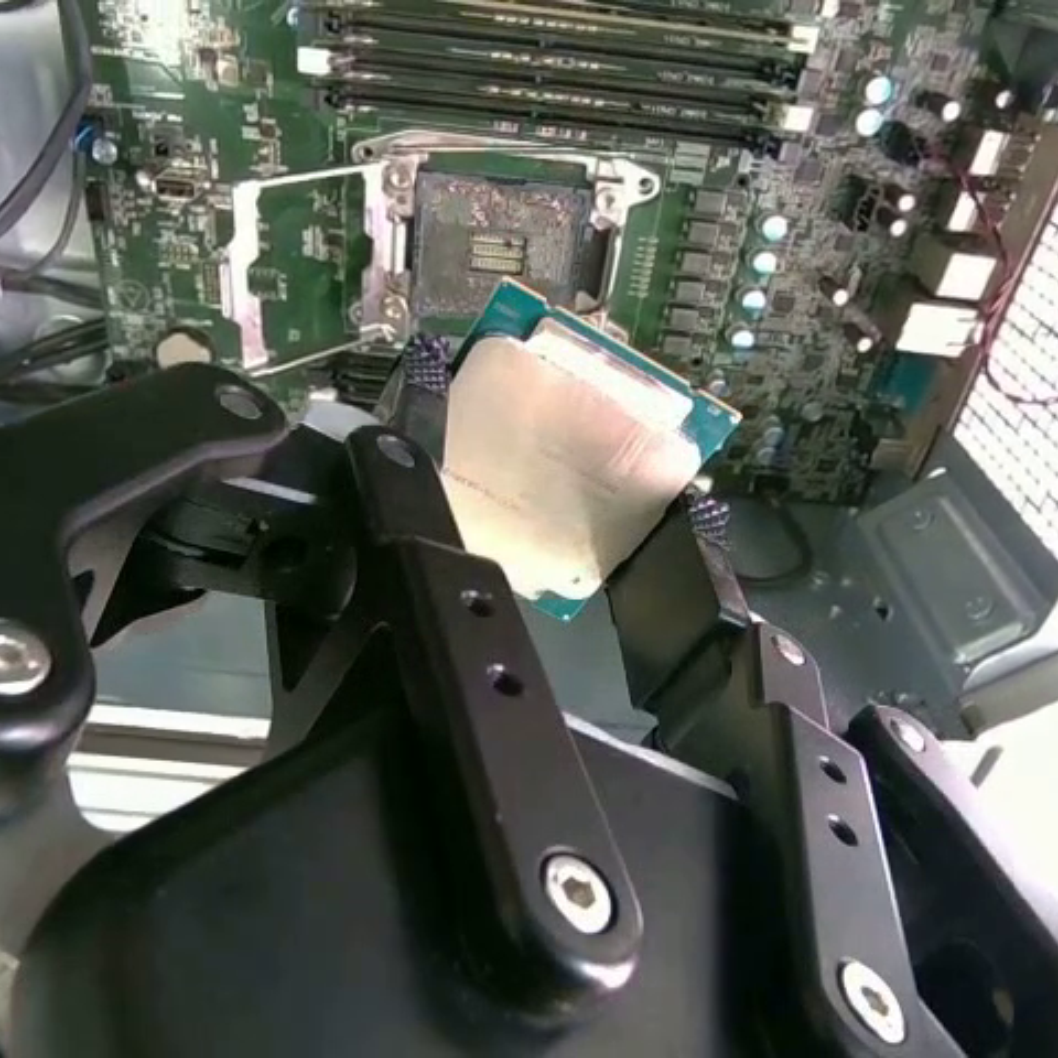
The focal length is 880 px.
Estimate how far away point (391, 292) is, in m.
0.311
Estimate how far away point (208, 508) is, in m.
0.099
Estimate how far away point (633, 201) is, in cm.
29.4
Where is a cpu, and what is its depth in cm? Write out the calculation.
Pixel: (565, 472)
Opposite edges: (448, 394), (659, 522)
Apparent size = √((659 − 448)² + (522 − 394)²) = 247 px
True size ≈ 4.3 cm
Depth = focal length × true size / apparent size = 880 × 4.3 / 247 = 15.3 cm
